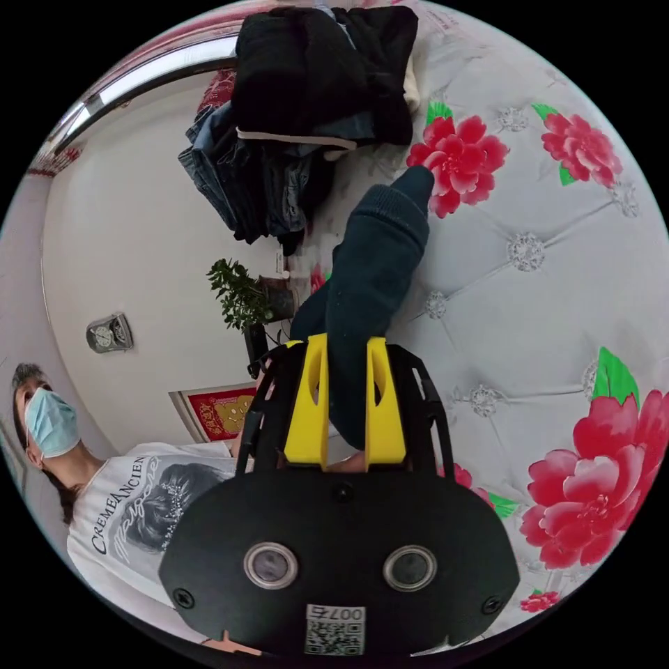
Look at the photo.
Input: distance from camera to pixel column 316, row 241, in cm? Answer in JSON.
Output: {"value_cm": 53.0}
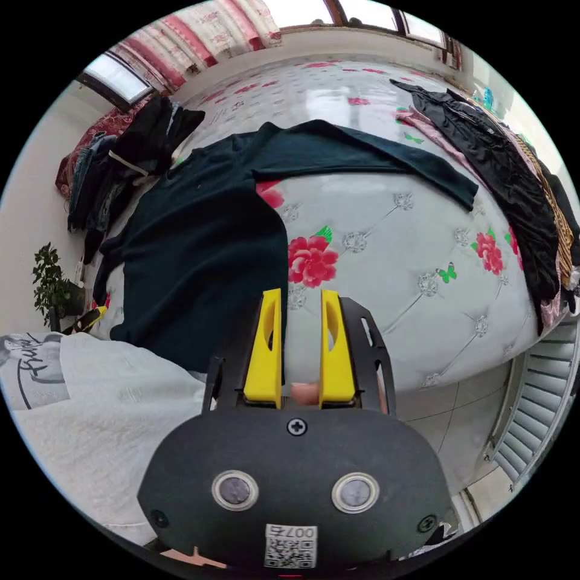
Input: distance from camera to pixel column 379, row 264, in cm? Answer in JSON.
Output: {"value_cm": 18.6}
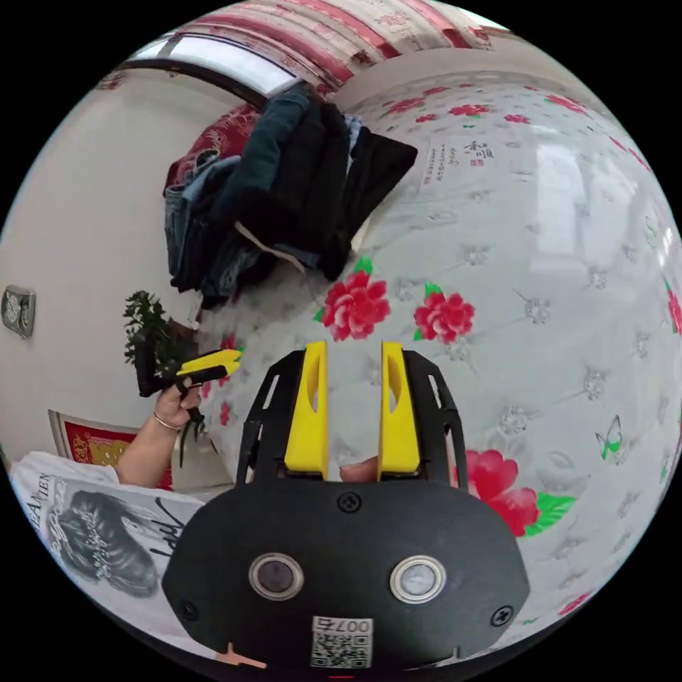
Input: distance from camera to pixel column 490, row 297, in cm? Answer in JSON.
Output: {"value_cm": 18.9}
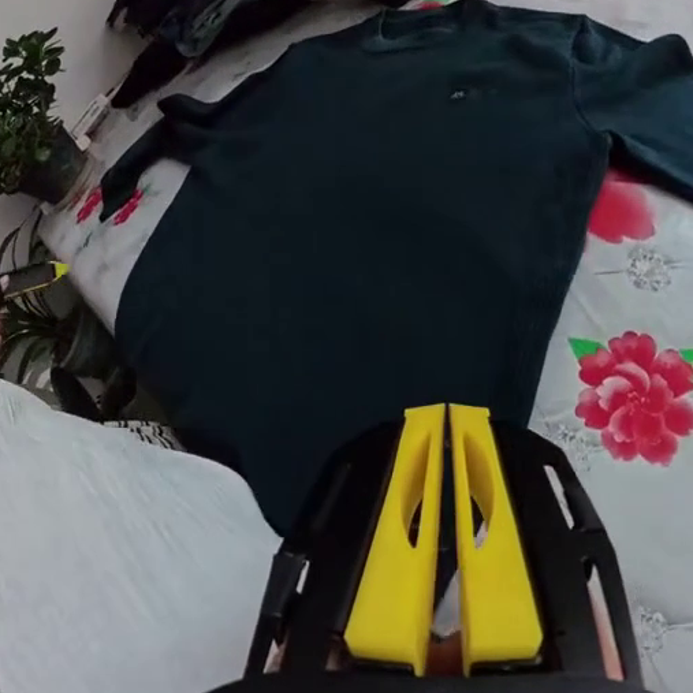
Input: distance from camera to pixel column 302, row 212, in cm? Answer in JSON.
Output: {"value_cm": 31.3}
